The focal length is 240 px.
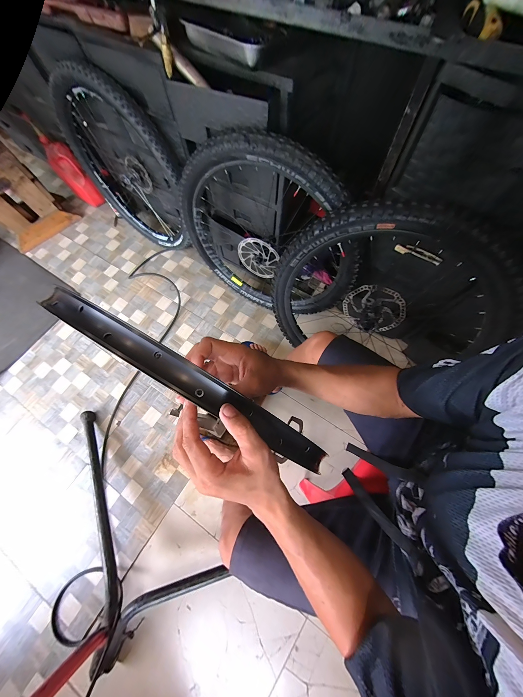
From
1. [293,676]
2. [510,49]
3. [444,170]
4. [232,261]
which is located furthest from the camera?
[232,261]

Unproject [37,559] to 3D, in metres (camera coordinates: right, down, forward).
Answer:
(-0.854, 0.806, 0.912)

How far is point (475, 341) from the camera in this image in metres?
0.67

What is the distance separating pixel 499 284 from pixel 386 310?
0.27 metres

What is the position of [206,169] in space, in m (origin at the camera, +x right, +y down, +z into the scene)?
(-0.164, -0.529, 0.707)

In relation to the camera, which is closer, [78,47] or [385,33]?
[385,33]

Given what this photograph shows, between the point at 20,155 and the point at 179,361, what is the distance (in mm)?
2581

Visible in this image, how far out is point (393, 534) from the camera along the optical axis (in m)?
0.41

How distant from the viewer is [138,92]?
2.499ft

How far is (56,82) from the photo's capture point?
0.82 metres

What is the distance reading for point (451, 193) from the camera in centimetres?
53.3

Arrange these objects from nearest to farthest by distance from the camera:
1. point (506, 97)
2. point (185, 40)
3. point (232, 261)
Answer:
point (506, 97)
point (185, 40)
point (232, 261)

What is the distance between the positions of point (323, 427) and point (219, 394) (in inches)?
32.17

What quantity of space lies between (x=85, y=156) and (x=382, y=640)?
5.801ft

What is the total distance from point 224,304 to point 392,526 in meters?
1.07

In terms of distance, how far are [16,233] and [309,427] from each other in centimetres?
185.6

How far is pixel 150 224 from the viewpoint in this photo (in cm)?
145.3

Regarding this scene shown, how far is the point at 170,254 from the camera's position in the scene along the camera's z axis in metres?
1.46

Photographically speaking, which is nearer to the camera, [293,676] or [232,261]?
[293,676]

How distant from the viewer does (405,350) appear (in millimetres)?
1040

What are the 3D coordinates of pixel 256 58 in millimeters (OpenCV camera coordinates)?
(-11, -636, 523)

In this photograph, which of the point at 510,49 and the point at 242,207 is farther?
the point at 242,207

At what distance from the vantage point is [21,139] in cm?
159.4
